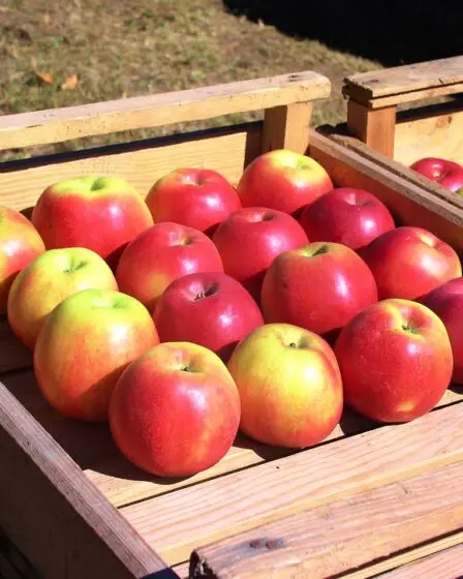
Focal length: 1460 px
Across, is the apple near (x=175, y=409) bigger than 10 centimeters? Write 1 for yes and 0 for no.
Answer:
0
please estimate depth for the apple near (x=175, y=409)
Give it in cm. Number only.
Answer:
86.7
